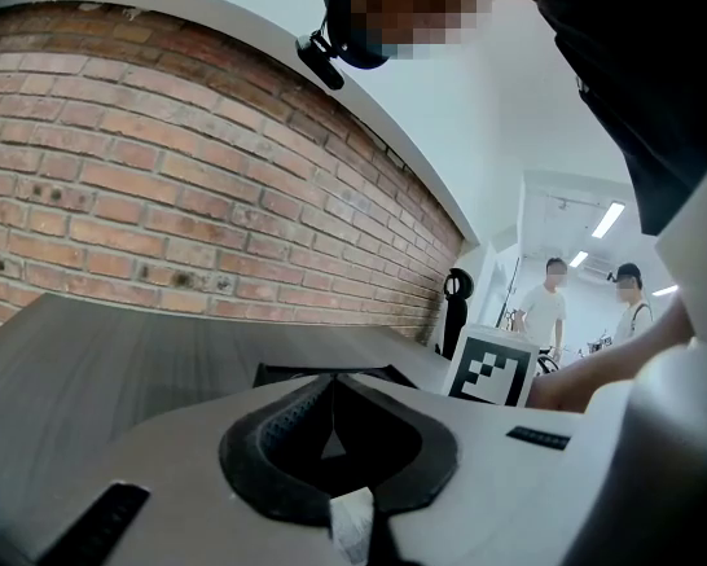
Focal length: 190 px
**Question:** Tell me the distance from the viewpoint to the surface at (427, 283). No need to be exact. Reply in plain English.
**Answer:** Estimated at 116 cm.

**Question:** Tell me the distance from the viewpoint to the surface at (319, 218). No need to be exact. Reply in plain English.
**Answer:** Estimated at 55 cm.

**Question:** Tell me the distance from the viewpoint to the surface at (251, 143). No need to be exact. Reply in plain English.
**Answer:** Estimated at 36 cm.

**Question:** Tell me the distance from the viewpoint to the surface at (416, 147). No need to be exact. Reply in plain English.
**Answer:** Estimated at 55 cm.

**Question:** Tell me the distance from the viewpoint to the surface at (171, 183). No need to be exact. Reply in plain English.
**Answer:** Estimated at 28 cm.

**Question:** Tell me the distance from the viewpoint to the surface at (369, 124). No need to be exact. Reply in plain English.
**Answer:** Estimated at 50 cm.

